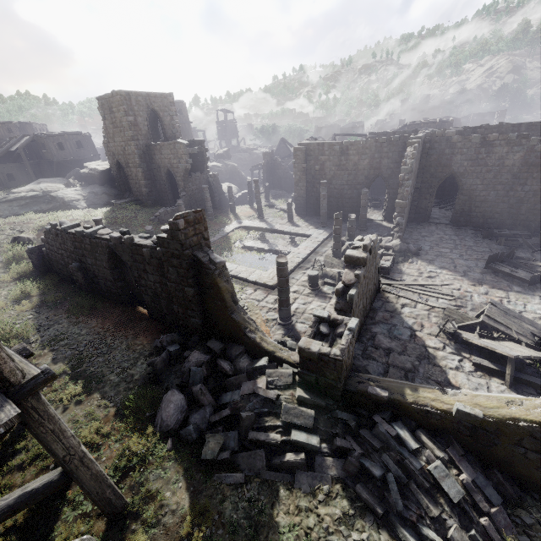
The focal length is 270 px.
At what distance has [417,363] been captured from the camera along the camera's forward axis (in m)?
10.0

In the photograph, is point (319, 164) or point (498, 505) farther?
point (319, 164)

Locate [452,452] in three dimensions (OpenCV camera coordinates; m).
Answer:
(4.54, 4.54, 6.74)

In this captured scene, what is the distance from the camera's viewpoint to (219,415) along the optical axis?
8008 mm

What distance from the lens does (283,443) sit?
729 cm

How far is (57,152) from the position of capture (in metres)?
34.1

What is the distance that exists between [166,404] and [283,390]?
3.64 m

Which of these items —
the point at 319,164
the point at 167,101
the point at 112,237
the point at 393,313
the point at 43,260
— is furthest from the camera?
the point at 167,101

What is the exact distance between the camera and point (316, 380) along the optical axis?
8.27 m

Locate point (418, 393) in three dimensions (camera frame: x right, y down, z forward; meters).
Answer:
(4.06, 3.39, 7.45)

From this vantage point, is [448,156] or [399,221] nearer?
[399,221]

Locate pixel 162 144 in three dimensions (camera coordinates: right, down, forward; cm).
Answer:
(-1031, -1201, 2588)

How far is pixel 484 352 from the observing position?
406 inches

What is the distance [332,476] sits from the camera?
688 centimetres

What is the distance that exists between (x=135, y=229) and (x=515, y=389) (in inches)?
1007

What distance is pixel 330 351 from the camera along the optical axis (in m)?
7.55

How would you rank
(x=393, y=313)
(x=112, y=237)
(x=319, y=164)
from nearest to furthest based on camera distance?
1. (x=112, y=237)
2. (x=393, y=313)
3. (x=319, y=164)

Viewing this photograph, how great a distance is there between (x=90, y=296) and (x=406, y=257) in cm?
1871

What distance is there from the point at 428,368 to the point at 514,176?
17601mm

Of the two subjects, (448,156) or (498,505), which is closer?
(498,505)

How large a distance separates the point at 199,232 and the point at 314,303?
719 cm

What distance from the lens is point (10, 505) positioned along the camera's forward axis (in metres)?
4.51

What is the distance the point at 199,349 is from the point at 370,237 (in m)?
8.01
